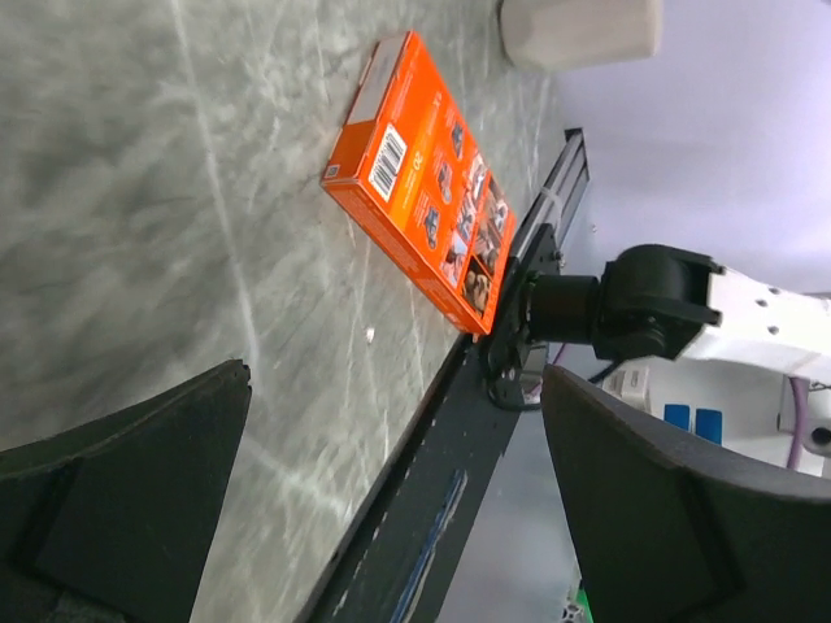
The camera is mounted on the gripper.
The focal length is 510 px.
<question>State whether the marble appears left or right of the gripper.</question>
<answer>Left</answer>
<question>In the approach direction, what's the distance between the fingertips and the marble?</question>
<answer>Around 5.3 centimeters</answer>
